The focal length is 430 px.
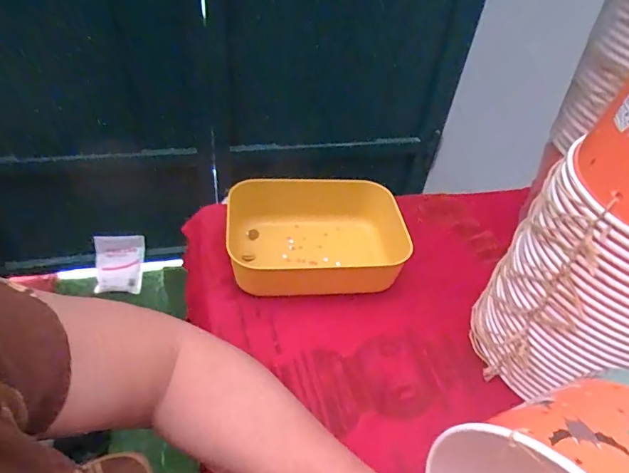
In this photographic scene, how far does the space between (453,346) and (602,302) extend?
0.16m

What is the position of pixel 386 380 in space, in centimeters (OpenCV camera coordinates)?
(6.7, 13.2, 40.0)

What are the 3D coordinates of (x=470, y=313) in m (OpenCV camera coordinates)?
(0.169, 0.083, 0.470)

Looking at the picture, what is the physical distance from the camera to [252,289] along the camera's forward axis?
1.455 ft

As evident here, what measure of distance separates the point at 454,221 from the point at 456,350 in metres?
0.20

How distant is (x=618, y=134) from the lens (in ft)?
0.92

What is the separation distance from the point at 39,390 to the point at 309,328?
0.24 metres

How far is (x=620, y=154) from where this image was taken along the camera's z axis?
275 mm

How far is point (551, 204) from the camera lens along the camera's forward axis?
336mm

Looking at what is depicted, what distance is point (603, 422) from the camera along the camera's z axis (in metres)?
0.24

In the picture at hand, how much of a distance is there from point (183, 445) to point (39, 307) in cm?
13.7

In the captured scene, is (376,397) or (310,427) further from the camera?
(376,397)

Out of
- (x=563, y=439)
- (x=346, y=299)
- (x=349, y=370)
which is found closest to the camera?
(x=563, y=439)

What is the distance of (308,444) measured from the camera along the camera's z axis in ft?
0.97

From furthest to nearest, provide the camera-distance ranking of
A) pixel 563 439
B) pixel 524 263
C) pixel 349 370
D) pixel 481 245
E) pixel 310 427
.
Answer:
pixel 481 245 → pixel 349 370 → pixel 524 263 → pixel 310 427 → pixel 563 439

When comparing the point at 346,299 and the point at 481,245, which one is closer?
the point at 346,299

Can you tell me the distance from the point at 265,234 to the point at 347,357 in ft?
0.63

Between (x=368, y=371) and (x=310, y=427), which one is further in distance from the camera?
(x=368, y=371)

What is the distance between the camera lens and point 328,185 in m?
0.53

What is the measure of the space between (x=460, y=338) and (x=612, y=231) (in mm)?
201

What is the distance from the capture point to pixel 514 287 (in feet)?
1.24

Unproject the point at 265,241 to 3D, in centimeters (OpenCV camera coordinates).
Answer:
(-6.0, 0.6, 52.7)

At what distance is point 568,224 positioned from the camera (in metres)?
0.31
